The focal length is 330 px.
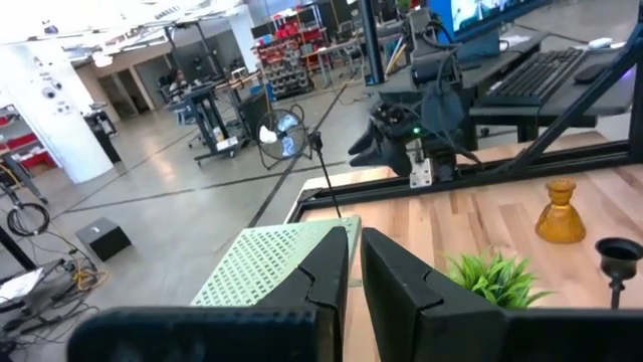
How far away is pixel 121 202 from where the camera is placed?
4.068 m

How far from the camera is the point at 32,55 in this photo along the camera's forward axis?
456.4 centimetres

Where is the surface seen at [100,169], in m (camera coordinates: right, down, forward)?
(-3.700, -0.245, 5.340)

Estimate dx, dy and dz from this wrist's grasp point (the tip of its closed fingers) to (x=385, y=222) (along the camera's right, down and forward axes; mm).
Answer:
(122, 64, 597)

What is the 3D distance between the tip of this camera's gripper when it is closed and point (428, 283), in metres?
0.043

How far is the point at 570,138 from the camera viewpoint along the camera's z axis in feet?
2.496

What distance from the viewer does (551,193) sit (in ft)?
1.684

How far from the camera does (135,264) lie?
2624mm

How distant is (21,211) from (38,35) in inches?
134.88

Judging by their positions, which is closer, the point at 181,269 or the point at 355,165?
the point at 355,165

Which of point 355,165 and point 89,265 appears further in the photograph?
point 89,265

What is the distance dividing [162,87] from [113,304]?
14.636 feet

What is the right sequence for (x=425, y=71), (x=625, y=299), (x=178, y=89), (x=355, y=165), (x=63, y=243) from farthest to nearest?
(x=178, y=89) > (x=63, y=243) > (x=355, y=165) > (x=425, y=71) > (x=625, y=299)

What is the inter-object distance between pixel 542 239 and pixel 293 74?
5638mm

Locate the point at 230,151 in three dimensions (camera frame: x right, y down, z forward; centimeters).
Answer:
(-127.1, -44.5, 440.7)

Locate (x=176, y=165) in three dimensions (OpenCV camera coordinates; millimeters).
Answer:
(-2188, -278, 4791)

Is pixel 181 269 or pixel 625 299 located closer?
pixel 625 299

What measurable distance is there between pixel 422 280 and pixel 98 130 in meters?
6.623

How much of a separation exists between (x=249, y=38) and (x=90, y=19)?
226.5cm

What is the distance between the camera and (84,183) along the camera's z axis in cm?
525.4

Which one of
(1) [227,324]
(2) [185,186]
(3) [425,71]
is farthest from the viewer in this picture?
(2) [185,186]

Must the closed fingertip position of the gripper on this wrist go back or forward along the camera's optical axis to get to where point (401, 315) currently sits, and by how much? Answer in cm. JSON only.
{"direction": "back", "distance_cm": 4.2}

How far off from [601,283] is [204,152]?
4.879 meters

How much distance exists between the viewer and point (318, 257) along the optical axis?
0.266 ft

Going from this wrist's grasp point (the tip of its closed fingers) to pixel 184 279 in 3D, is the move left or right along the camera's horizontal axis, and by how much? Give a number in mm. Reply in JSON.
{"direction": "left", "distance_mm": 981}

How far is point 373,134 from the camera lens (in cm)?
61.9

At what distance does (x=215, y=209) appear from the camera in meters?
3.098
